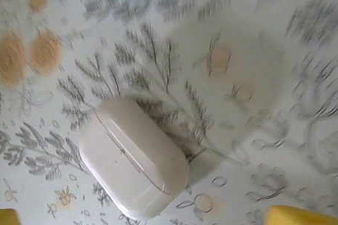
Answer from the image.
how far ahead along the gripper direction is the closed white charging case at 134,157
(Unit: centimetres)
~4.0 centimetres
